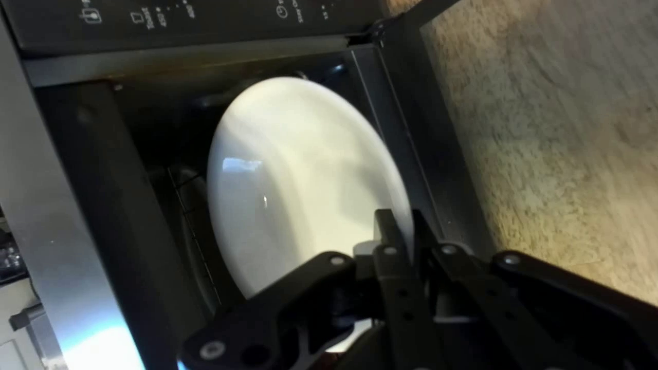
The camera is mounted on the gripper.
(1) Which is nearest the camera out of the point at <235, 114> and the point at <210, 276>?
Solution: point at <235, 114>
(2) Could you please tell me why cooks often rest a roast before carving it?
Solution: To help it keep its juices
(3) How far back from the lens is the bowl near <303, 170>? Report lengths in centimetres. Just the number.
Solution: 19.7
(4) Report the point-to-point distance between the point at <439, 136> and the bowl near <303, 170>. Report lengths in centimetres. Just the number.
Solution: 8.8
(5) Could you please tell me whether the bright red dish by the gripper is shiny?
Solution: The dish does look shiny, but it is white rather than red.
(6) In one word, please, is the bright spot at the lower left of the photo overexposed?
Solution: Yes
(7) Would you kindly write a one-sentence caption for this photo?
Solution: A black gripper reaches toward a smooth white dish at a dark, open compartment.
